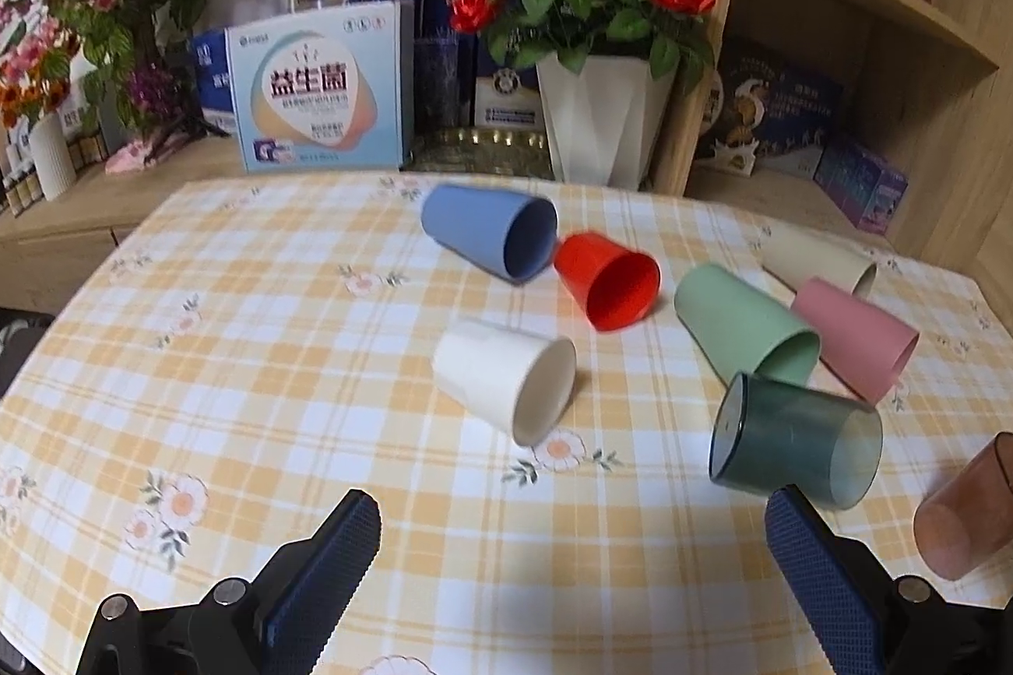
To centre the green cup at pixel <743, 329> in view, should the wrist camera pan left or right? right
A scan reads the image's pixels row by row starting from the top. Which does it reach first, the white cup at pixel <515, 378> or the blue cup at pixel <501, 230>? the blue cup
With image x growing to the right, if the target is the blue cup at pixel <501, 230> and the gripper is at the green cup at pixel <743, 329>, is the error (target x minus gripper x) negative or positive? negative
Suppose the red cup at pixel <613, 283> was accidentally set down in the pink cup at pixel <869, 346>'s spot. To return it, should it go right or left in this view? left
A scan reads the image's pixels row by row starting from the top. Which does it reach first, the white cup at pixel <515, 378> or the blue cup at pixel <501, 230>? the blue cup
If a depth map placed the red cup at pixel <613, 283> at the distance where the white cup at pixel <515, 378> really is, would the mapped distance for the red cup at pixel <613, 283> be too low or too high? too low
